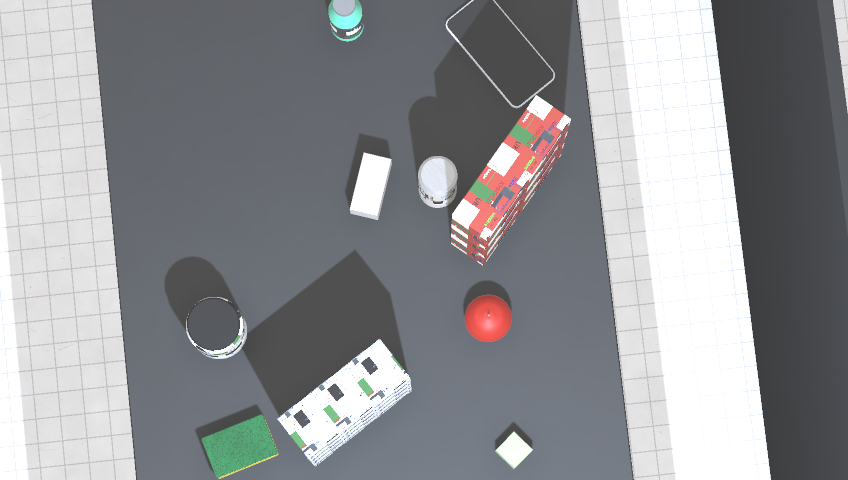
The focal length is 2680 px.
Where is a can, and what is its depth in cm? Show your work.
Position in the image: (437, 181)
Endpoints: (418, 182), (456, 182)
Size in pixels = 456 − 418 = 38 px
Actual size ≈ 5.1 cm
Distance from the camera = focal length × actual size ÷ size in pixels = 2680 × 5.1 ÷ 38 = 359.7 cm
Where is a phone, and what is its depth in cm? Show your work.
Position in the image: (500, 51)
Endpoints: (479, 68), (521, 32)
Size in pixels = √((521 − 479)² + (68 − 32)²) = 55 px
Actual size ≈ 7.8 cm
Distance from the camera = focal length × actual size ÷ size in pixels = 2680 × 7.8 ÷ 55 = 380.1 cm
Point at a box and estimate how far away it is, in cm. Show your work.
Position in the image: (346, 402)
Endpoints: (295, 442), (397, 363)
Size in pixels = √((397 − 295)² + (442 − 363)²) = 129 px
Actual size ≈ 16.7 cm
Distance from the camera = focal length × actual size ÷ size in pixels = 2680 × 16.7 ÷ 129 = 346.9 cm
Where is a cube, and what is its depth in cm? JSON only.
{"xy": [513, 450], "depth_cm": 366.4}
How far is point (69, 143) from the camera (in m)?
4.435
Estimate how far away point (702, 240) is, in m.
4.409
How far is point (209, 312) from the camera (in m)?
3.614
